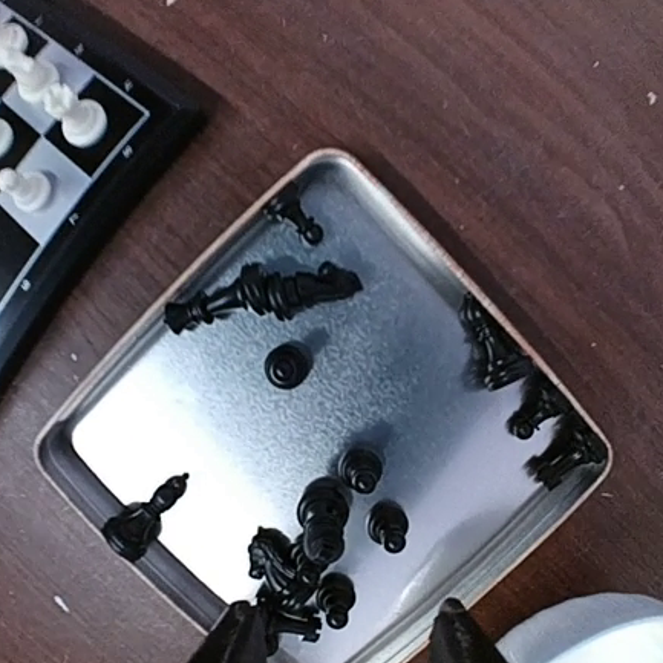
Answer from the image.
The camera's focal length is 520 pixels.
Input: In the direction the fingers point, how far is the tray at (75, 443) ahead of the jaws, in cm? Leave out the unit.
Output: 9.4
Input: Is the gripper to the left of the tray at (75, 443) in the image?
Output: No
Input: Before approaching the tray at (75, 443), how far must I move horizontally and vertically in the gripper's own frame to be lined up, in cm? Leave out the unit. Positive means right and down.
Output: -10.7, 2.5
